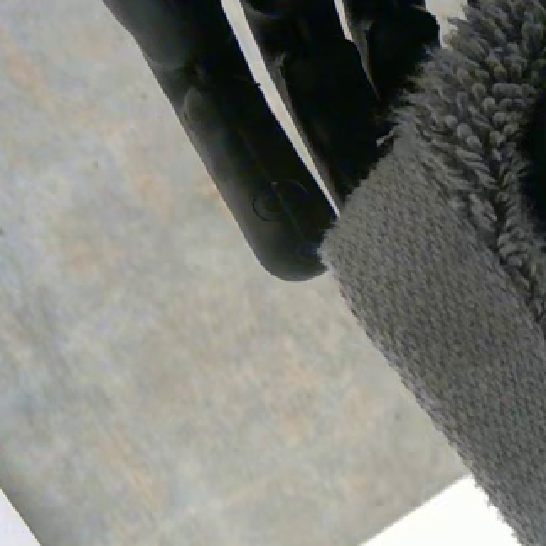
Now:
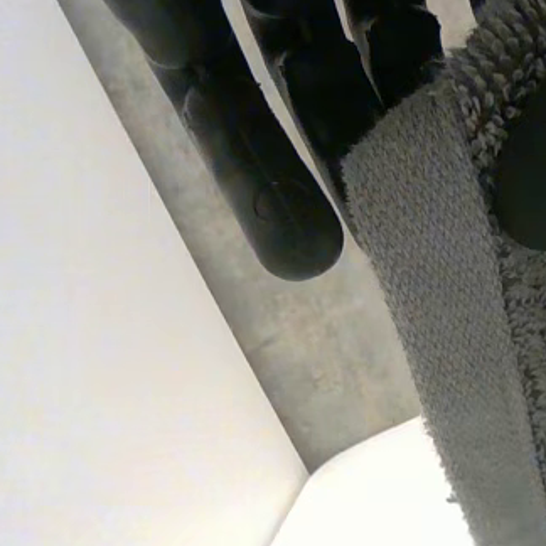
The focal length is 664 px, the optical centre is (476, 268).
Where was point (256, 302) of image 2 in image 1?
[83, 525]
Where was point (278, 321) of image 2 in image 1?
[107, 543]
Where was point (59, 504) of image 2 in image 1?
out of view
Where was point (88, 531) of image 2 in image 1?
out of view
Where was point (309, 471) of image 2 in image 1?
out of view
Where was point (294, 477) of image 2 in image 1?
out of view
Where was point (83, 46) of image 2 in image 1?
out of view
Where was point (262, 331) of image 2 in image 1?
out of view
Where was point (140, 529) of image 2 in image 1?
out of view
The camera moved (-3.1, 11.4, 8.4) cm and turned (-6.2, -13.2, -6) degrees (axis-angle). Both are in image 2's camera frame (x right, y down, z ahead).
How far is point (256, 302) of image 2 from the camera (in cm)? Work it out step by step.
Same point in image 1: (83, 525)
Lens distortion: too large to triangulate
Depth by eye ≈ 67.0 cm
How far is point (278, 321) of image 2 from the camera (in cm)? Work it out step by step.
Same point in image 1: (107, 543)
Lens distortion: small
With the camera's turn undone = (107, 543) rotated by (6.2, 13.2, 6) degrees = (276, 414)
Parallax in y = 414 - 321 = 93 px
Pixels from centre = 414 - 268 = 146 px
Depth = (focal length × move down - pixels from centre × move ahead) / parallax = (664 × 11.4 - 146 × 8.4) / 93 = (7569.6 - 1226.4) / 93 = 6343.2 / 93 = 68.2 cm
